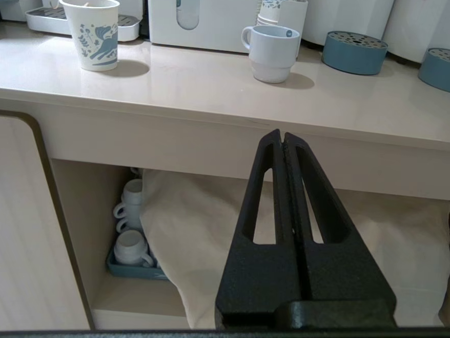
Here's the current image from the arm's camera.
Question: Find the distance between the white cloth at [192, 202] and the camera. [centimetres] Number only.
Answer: 72.8

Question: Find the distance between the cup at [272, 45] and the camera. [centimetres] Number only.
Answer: 49.1

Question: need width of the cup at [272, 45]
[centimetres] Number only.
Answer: 7.4

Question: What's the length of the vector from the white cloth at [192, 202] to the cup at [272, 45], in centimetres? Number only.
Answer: 38.9

